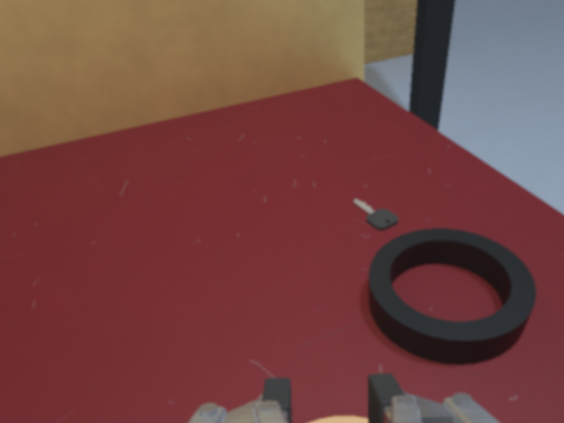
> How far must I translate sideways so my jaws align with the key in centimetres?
6.5 centimeters right.
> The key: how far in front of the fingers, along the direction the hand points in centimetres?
23.8 centimeters.
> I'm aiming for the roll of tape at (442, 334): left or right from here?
Right.
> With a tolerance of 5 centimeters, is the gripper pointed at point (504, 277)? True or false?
False.
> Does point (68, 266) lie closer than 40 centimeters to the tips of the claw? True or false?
True.
